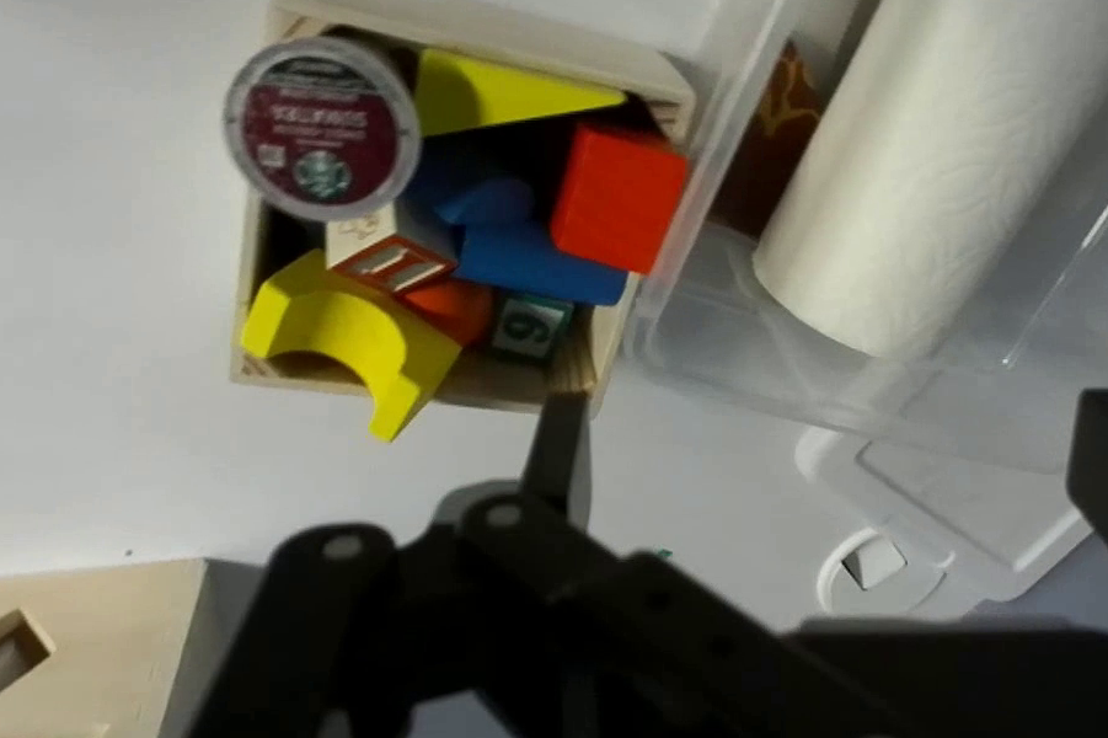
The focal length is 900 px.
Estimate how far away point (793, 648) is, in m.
0.085
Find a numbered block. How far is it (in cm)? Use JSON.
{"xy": [531, 326], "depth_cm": 35.1}
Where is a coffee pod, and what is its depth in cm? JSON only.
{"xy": [321, 129], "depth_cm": 24.1}
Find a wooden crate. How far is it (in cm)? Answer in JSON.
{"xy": [466, 25], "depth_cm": 28.3}
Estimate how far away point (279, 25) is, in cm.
25.5
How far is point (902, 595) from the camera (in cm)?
54.0
